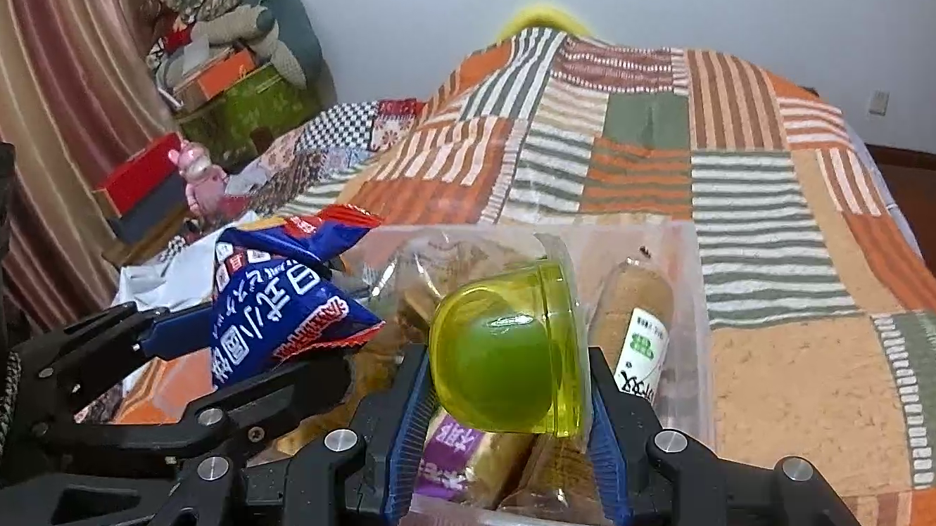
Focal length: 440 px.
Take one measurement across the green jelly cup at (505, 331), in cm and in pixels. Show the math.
True span ≈ 4.0 cm
Edges: (499, 273), (516, 433)
Apparent span = √((516 − 499)² + (433 − 273)²) = 161 px
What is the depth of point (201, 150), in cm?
87.9
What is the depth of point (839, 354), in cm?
18.5
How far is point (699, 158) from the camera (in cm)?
44.8
